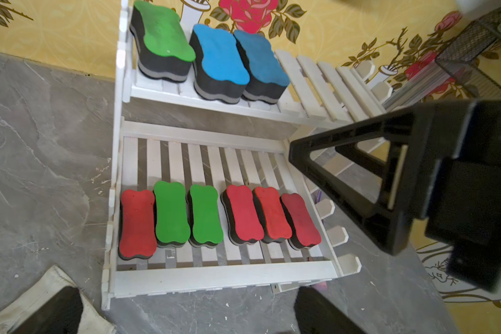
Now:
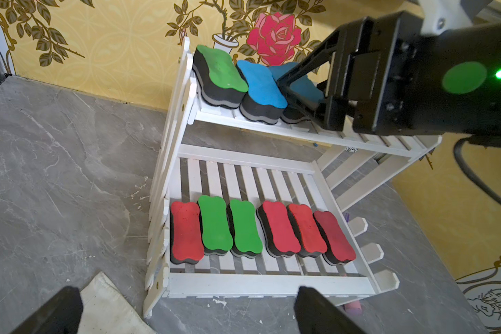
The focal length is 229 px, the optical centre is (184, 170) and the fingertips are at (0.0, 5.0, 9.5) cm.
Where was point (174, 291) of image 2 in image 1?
[120, 292]
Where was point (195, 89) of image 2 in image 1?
[125, 57]
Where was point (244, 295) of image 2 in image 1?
[201, 289]
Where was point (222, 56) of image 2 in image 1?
[168, 15]
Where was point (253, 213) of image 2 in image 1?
[217, 199]
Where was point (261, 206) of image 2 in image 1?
[226, 191]
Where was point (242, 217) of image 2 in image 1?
[203, 205]
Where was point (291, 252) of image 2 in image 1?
[254, 239]
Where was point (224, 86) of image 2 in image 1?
[162, 53]
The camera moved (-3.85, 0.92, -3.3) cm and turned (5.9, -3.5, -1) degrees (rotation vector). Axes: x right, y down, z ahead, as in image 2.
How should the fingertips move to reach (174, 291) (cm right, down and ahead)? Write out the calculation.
Same point in image 1: (120, 292)
Lens distortion: small
Without the rotation = (120, 292) rotated by (-5.9, 3.5, 1) degrees = (129, 321)
Shift in x = 129 − 174 = -45 px
Pixels from centre = 129 − 184 = -55 px
Depth = (focal length × move right − pixels from centre × move ahead) / shift = (229 × (-3.85) − (-55) × (-3.3)) / (-45) = (-881.65 − 181.5) / (-45) = -1063.15 / (-45) = 23.6 cm
Right of the camera ≈ -1.1 cm
Down from the camera ≈ 11.7 cm
From the fingertips = (right, down, depth) − fingertips = (-1.1, 11.7, 23.6) − (0.0, 5.0, 9.5) = (-1.1, 6.7, 14.1) cm
If I closed now, would that point be between the fingertips? no
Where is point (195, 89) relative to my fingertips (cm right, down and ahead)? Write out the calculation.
Same point in image 1: (125, 57)
Lens distortion: small
Without the rotation = (125, 57) rotated by (-5.9, 3.5, 1) degrees = (144, 85)
Shift in x = 144 − 195 = -51 px
Pixels from centre = 144 − 184 = -40 px
Depth = (focal length × move right − pixels from centre × move ahead) / shift = (229 × (-3.85) − (-40) × (-3.3)) / (-51) = (-881.65 − 132) / (-51) = -1013.65 / (-51) = 19.9 cm
Right of the camera ≈ 1.0 cm
Down from the camera ≈ -6.5 cm
From the fingertips = (right, down, depth) − fingertips = (1.0, -6.5, 19.9) − (0.0, 5.0, 9.5) = (1.0, -11.5, 10.4) cm
If I closed now, would that point be between the fingertips? no
